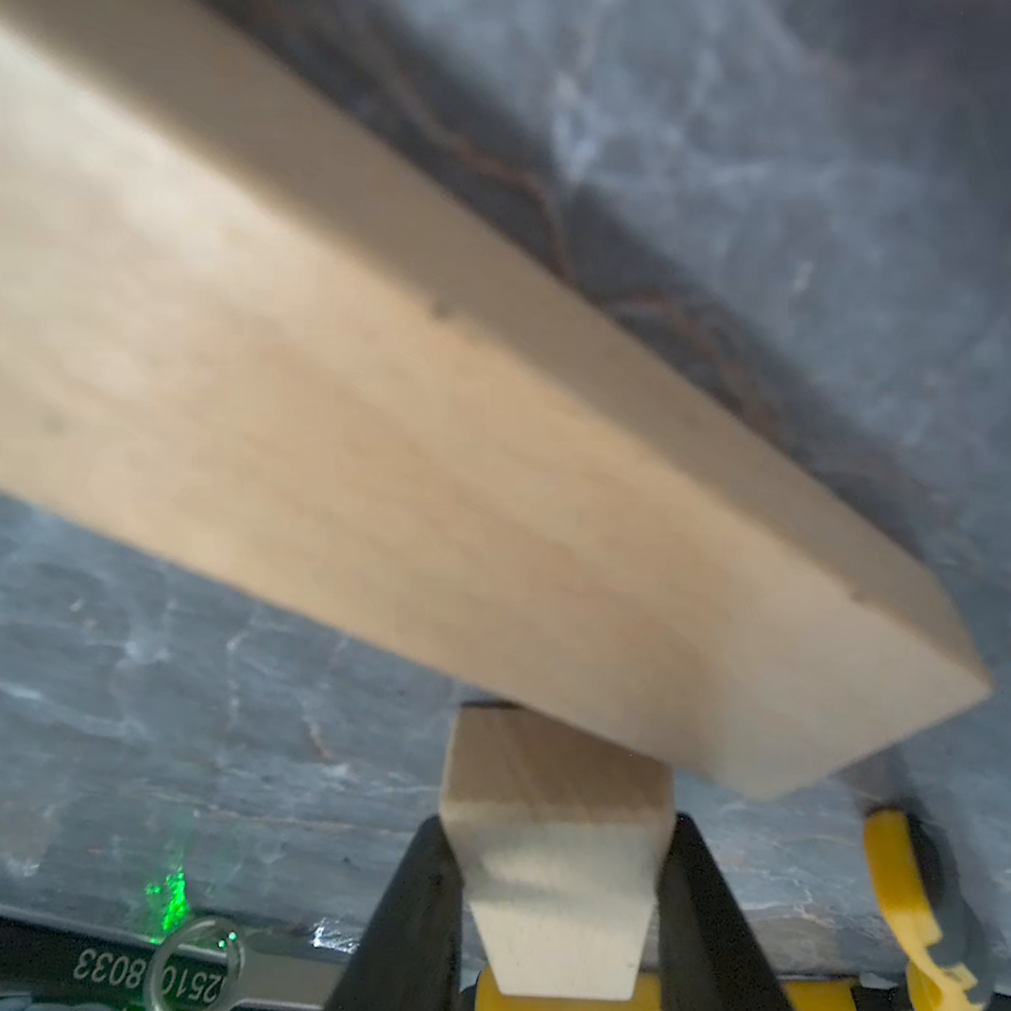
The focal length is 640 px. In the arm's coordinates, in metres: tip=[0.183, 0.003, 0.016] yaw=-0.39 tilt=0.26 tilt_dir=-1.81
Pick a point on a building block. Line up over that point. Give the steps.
Building block: pixel (559, 899)
Spot straight below the gripper: (565, 868)
Error right in the image ~ -0.001 m
Error up in the image ~ -0.004 m
Image right, in the arm's axes = (cos(yaw), sin(yaw)) = (cos(-0.39), sin(-0.39)) = (0.925, -0.380)
Image up, in the arm's axes = (-sin(yaw), cos(yaw)) = (0.380, 0.925)
Move = error right * image right + error up * image up = -0.001 * (0.925, -0.380) + (-0.004) * (0.380, 0.925) = (-0.002, -0.003) m
Goal = tip + move = (0.183, 0.003) + (-0.002, -0.003) = (0.181, 0.000) m
Length of the move = sqrt((-0.002)**2 + (-0.003)**2) = 0.004 m
Already lined up (within 0.02 m)? 0.004 < 0.02, so yes
